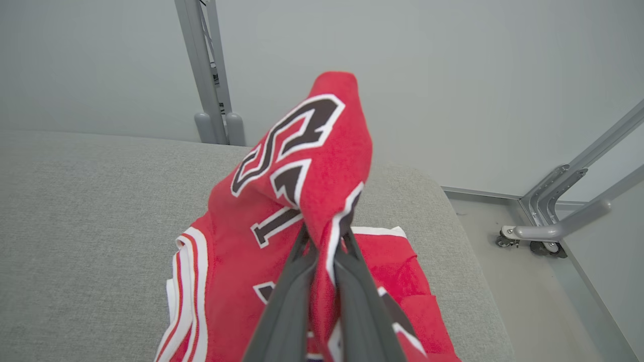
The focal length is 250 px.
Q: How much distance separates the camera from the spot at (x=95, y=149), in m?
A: ~0.321 m
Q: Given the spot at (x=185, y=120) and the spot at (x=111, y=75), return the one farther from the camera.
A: the spot at (x=185, y=120)
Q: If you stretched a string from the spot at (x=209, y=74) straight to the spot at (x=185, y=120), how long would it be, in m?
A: ~0.150 m
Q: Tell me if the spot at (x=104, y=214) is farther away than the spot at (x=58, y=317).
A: yep
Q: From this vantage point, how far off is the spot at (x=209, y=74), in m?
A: ~0.546 m
